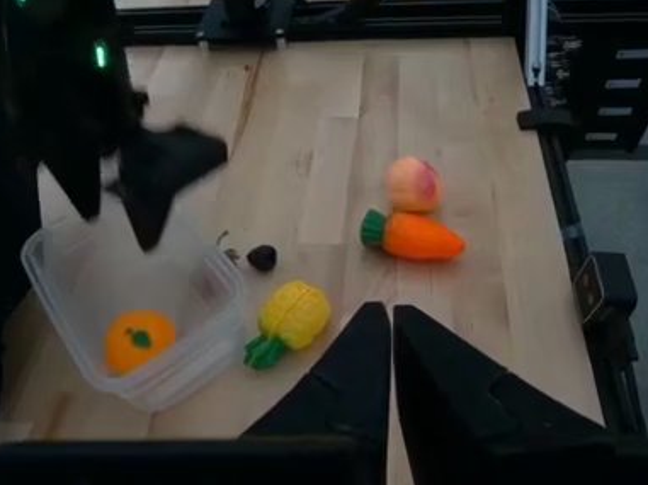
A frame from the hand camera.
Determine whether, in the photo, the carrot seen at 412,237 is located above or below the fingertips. Above.
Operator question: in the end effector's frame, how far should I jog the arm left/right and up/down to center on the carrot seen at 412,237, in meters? Right: 0.049m, down: 0.107m.
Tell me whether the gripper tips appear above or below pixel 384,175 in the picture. Below.
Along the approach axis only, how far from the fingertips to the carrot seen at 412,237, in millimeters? 357mm.
